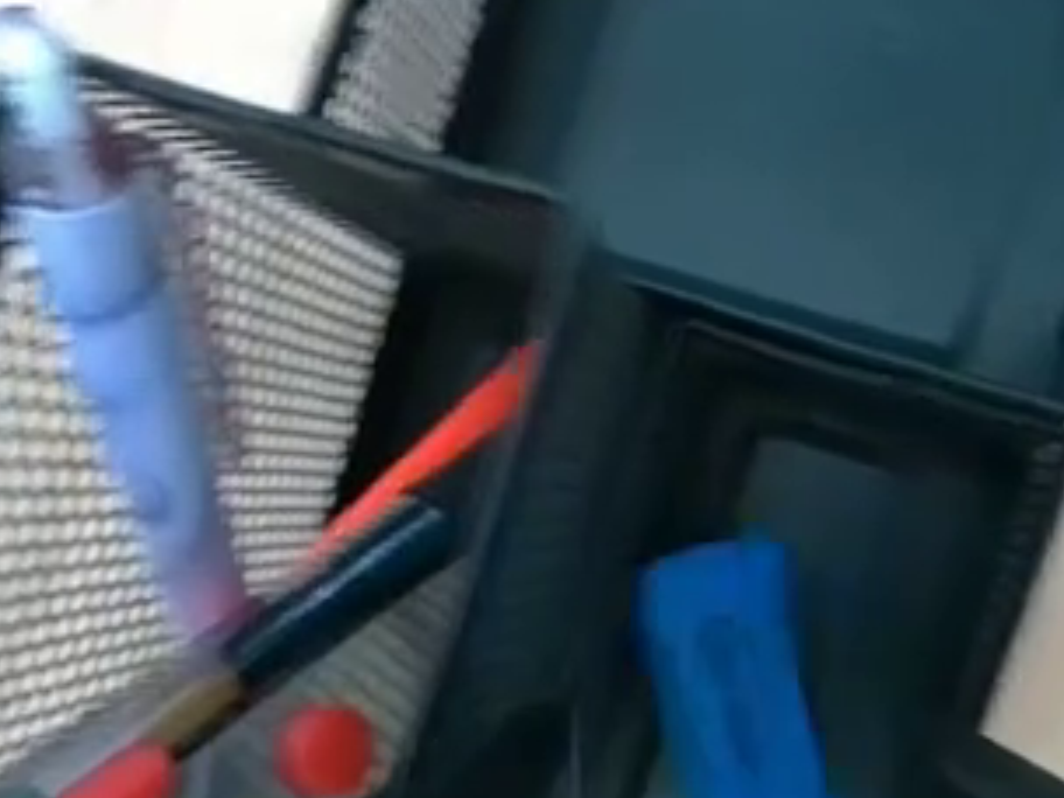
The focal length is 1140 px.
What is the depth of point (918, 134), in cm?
17.6
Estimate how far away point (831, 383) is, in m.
0.172
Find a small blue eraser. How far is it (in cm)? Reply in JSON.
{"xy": [715, 593], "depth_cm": 17.5}
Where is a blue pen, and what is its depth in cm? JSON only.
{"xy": [85, 194], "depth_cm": 9.6}
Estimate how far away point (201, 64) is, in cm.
19.9
